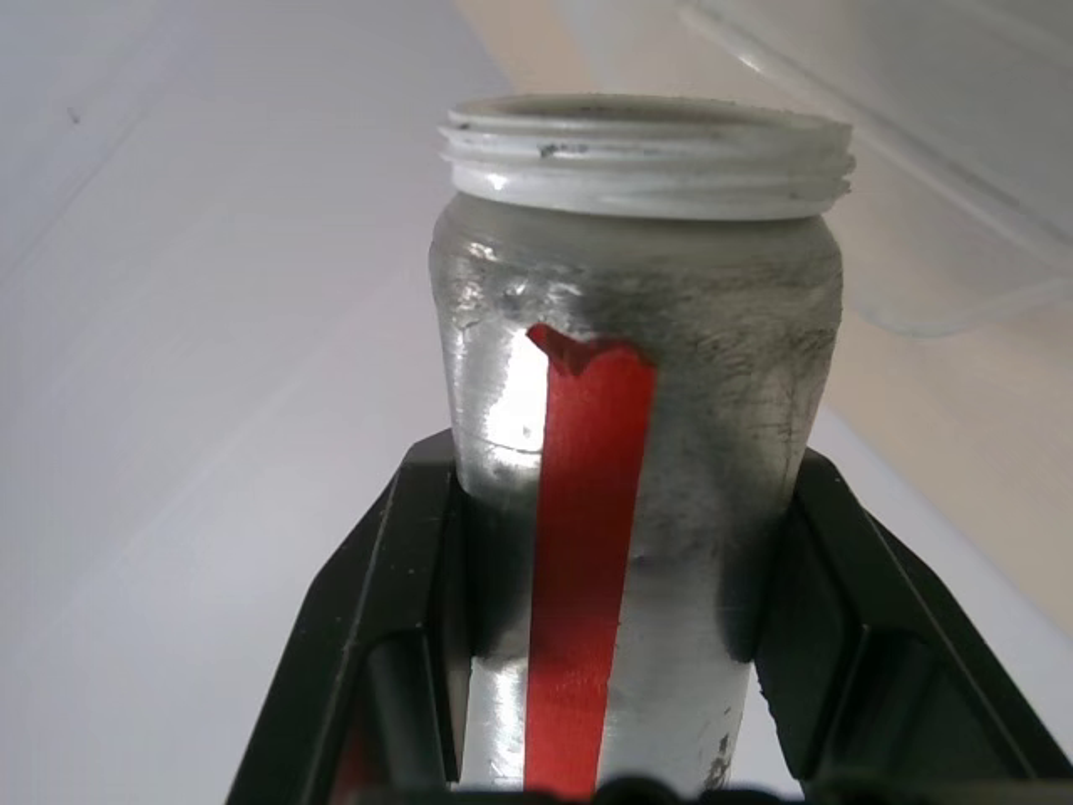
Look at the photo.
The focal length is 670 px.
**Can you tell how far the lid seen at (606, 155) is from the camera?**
5.7 cm.

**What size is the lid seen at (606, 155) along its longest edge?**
3.8 cm.

